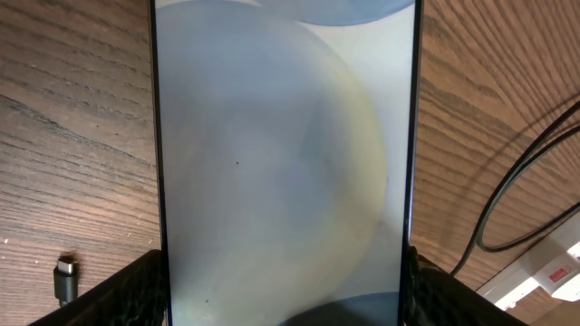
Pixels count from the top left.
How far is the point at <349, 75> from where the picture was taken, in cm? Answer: Looks like 8.0cm.
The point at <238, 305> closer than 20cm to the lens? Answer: yes
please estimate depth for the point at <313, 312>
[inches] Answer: Roughly 3.6in from the viewpoint.
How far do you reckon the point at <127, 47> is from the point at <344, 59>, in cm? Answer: Somewhere around 8.7cm.
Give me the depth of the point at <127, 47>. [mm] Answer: Somewhere near 113mm.
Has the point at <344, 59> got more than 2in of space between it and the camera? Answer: yes
